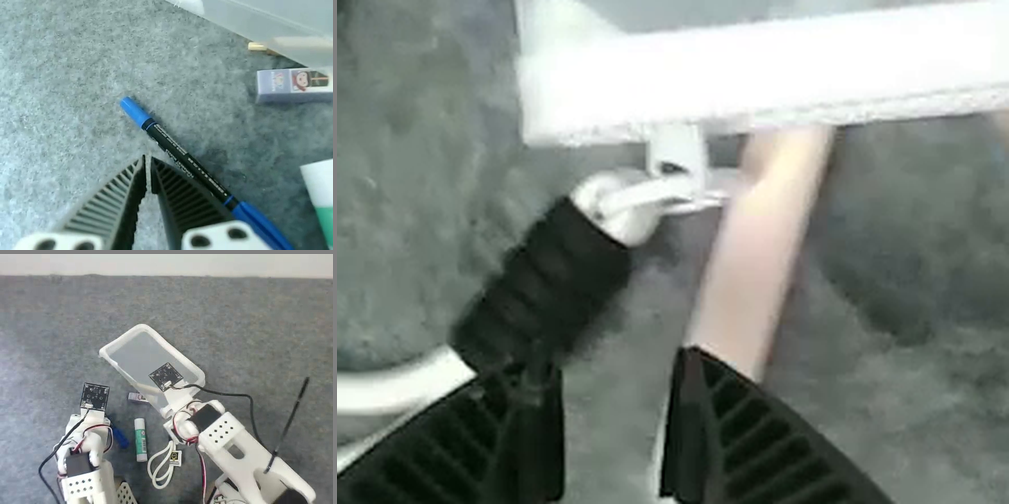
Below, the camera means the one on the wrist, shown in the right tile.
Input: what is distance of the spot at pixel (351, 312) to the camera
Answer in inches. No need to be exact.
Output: 7 inches
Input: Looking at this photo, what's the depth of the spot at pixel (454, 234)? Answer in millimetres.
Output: 169 millimetres
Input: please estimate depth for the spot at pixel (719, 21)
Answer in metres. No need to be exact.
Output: 0.16 metres
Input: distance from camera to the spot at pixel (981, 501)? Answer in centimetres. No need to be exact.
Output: 18 centimetres
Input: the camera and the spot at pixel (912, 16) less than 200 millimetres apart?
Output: yes
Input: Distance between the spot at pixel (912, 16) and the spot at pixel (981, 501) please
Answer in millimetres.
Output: 97 millimetres
